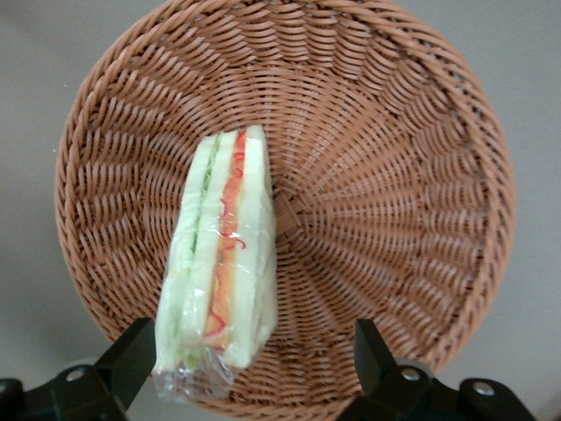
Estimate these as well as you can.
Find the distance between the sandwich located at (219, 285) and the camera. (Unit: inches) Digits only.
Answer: 6.7
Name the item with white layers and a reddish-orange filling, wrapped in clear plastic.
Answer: a sandwich
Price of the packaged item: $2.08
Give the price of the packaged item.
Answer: $2.08
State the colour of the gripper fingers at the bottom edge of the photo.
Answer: black
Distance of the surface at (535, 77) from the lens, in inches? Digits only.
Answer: 9.2
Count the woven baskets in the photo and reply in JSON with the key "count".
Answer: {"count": 1}
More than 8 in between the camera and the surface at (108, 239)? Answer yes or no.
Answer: yes
